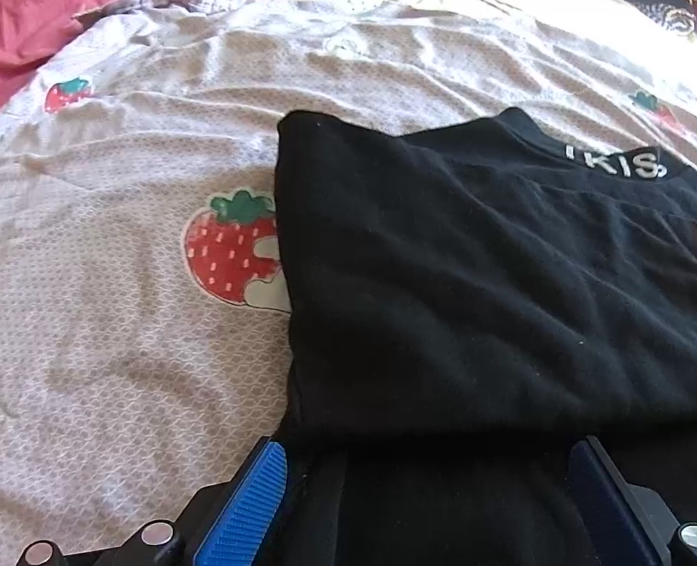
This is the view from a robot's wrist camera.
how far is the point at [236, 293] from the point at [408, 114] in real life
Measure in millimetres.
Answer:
173
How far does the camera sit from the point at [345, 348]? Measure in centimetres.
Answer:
14.6
